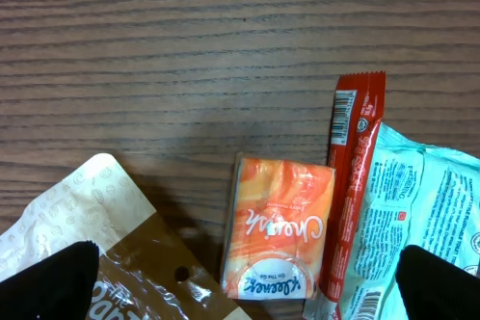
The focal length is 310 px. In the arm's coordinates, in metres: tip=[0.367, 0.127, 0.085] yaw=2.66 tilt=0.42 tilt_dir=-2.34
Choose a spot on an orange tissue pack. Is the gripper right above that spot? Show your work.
Orange tissue pack: pixel (281, 194)
Where the gripper would land: (234, 210)
Error right in the image ≈ 0.025 m
Error up in the image ≈ 0.008 m
Image right, in the arm's axes = (cos(yaw), sin(yaw)) = (cos(2.66), sin(2.66)) = (-0.886, 0.463)
Image up, in the arm's axes = (-sin(yaw), cos(yaw)) = (-0.463, -0.886)
Move = error right * image right + error up * image up = 0.025 * (-0.886, 0.463) + 0.008 * (-0.463, -0.886) = (-0.026, 0.004) m
New position = tip + move = (0.367, 0.127) + (-0.026, 0.004) = (0.341, 0.131) m
Length of the move = sqrt((-0.026)^2 + 0.004^2) = 0.026 m
Lined up (within 0.02 m)? 0.026 >= 0.02, so no
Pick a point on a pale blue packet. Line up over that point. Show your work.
Pale blue packet: pixel (427, 202)
Where the gripper would land: (234, 210)
Error right in the image ≈ 0.106 m
Error up in the image ≈ 0.002 m
Image right, in the arm's axes = (cos(yaw), sin(yaw)) = (cos(2.66), sin(2.66)) = (-0.886, 0.463)
Image up, in the arm's axes = (-sin(yaw), cos(yaw)) = (-0.463, -0.886)
Move = error right * image right + error up * image up = 0.106 * (-0.886, 0.463) + 0.002 * (-0.463, -0.886) = (-0.095, 0.047) m
New position = tip + move = (0.367, 0.127) + (-0.095, 0.047) = (0.272, 0.174) m
Length of the move = sqrt((-0.095)^2 + 0.047^2) = 0.106 m
Lined up to begin with (within 0.02 m)? 0.106 >= 0.02, so no
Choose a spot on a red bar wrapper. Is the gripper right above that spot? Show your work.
Red bar wrapper: pixel (360, 88)
Where the gripper would land: (234, 210)
Error right in the image ≈ 0.071 m
Error up in the image ≈ 0.065 m
Image right, in the arm's axes = (cos(yaw), sin(yaw)) = (cos(2.66), sin(2.66)) = (-0.886, 0.463)
Image up, in the arm's axes = (-sin(yaw), cos(yaw)) = (-0.463, -0.886)
Move = error right * image right + error up * image up = 0.071 * (-0.886, 0.463) + 0.065 * (-0.463, -0.886) = (-0.093, -0.025) m
New position = tip + move = (0.367, 0.127) + (-0.093, -0.025) = (0.274, 0.102) m
Length of the move = sqrt((-0.093)^2 + (-0.025)^2) = 0.096 m
Lined up (within 0.02 m)? 0.096 >= 0.02, so no
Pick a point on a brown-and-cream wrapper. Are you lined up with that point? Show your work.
Brown-and-cream wrapper: pixel (94, 208)
Where the gripper would land: (234, 210)
Error right in the image ≈ -0.071 m
Error up in the image ≈ 0.000 m
Image right, in the arm's axes = (cos(yaw), sin(yaw)) = (cos(2.66), sin(2.66)) = (-0.886, 0.463)
Image up, in the arm's axes = (-sin(yaw), cos(yaw)) = (-0.463, -0.886)
Move = error right * image right + error up * image up = -0.071 * (-0.886, 0.463) + 0.000 * (-0.463, -0.886) = (0.063, -0.033) m
New position = tip + move = (0.367, 0.127) + (0.063, -0.033) = (0.430, 0.094) m
Length of the move = sqrt(0.063^2 + (-0.033)^2) = 0.071 m
Lined up (within 0.02 m)? 0.071 >= 0.02, so no
